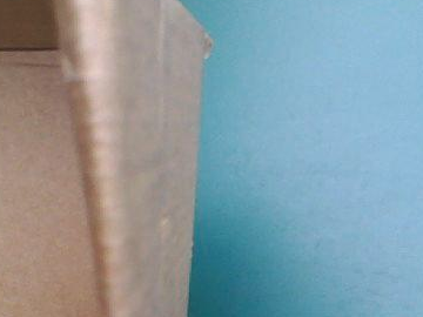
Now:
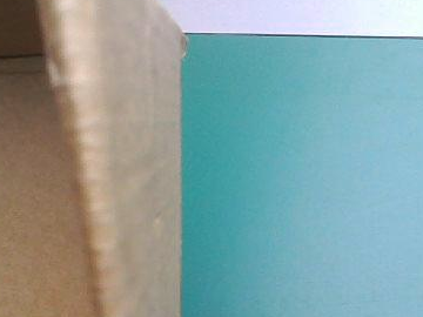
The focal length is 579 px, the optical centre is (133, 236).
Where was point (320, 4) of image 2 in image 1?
out of view
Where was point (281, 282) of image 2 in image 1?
[217, 92]
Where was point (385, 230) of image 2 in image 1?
[352, 13]
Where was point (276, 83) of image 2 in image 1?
out of view
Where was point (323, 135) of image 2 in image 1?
out of view
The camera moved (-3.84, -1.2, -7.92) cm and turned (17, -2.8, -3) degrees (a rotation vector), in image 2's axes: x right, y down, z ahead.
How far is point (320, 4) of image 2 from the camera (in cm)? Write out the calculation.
Same point in image 1: out of view, so can't triangulate
Depth ≈ 46.6 cm
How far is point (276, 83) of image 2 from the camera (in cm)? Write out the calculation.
Same point in image 1: out of view, so can't triangulate
Depth ≈ 44.9 cm
